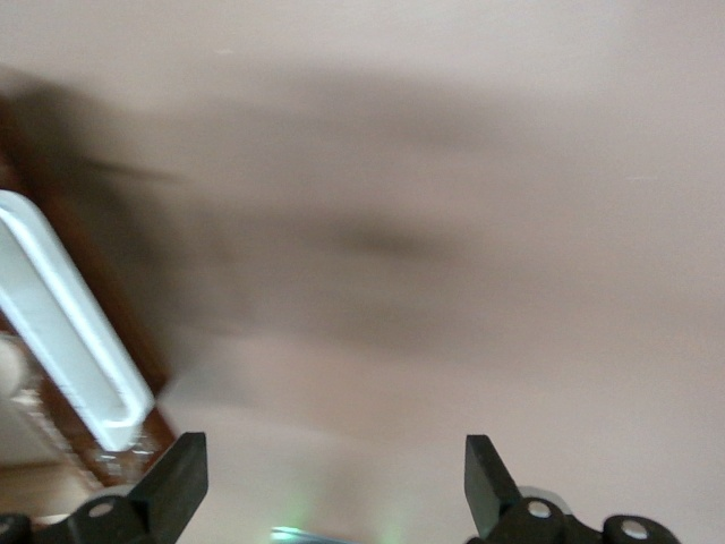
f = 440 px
[INFO] measured depth of the white handle at (68, 329): 303mm
[INFO] the point at (141, 23) depth estimate: 332mm
[INFO] range to the point at (252, 282): 442mm
[INFO] measured depth of the point at (394, 111): 344mm
[INFO] the point at (242, 254) depth from viewpoint: 427mm
[INFO] front-most of the point at (675, 50), the point at (622, 252): The point at (675, 50)
